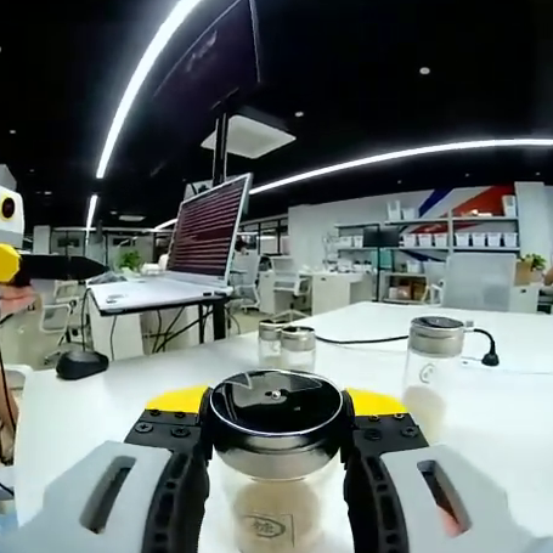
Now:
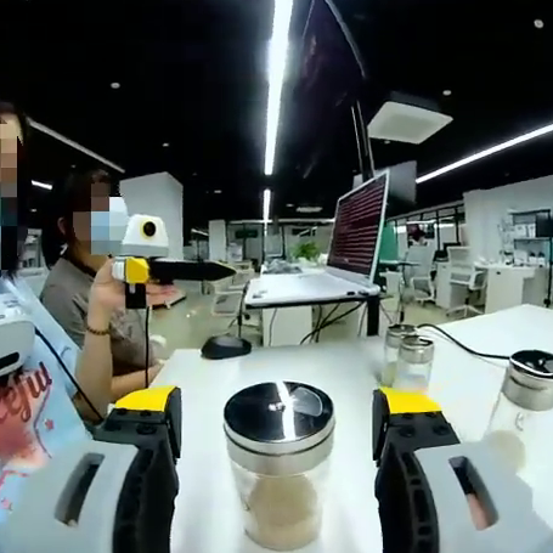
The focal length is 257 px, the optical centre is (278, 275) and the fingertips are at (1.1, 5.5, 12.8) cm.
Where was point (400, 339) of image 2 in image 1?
[276, 332]
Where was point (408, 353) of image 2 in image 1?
[292, 342]
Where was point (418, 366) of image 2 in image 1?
[303, 354]
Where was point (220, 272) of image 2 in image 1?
[90, 269]
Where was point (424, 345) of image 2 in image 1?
[307, 333]
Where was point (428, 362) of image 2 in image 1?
[312, 349]
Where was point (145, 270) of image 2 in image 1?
[15, 259]
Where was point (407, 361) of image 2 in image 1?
[291, 350]
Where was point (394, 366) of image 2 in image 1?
[276, 358]
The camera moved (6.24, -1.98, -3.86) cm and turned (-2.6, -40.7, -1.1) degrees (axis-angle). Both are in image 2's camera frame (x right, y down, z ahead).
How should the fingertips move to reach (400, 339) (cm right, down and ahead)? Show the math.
In image 1: (276, 332)
Lens distortion: too large to triangulate
Depth ≈ 30.5 cm
Right of the camera ≈ 16.2 cm
Down from the camera ≈ 8.5 cm
From the fingertips = (right, down, depth) - fingertips = (16.2, 8.5, 30.5) - (1.1, 5.5, 12.8) = (15.1, 3.0, 17.7) cm
Would the fingertips close on that exact spot? no
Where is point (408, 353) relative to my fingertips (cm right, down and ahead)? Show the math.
In image 1: (292, 342)
Lens distortion: too large to triangulate
Depth ≈ 26.3 cm
Right of the camera ≈ 15.3 cm
Down from the camera ≈ 9.1 cm
From the fingertips = (right, down, depth) - fingertips = (15.3, 9.1, 26.3) - (1.1, 5.5, 12.8) = (14.2, 3.6, 13.5) cm
Would the fingertips close on that exact spot? no
